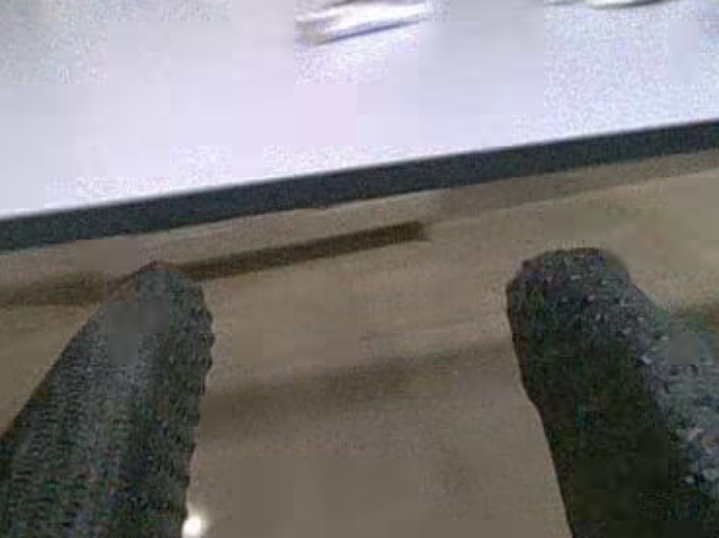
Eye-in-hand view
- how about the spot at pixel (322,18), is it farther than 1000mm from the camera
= No
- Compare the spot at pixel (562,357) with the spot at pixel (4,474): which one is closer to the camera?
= spot at pixel (4,474)
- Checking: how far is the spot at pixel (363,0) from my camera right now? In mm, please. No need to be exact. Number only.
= 613
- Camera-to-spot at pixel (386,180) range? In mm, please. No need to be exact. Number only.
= 397
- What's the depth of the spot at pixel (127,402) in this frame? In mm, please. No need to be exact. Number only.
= 72
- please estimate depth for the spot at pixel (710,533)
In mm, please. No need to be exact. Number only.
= 65
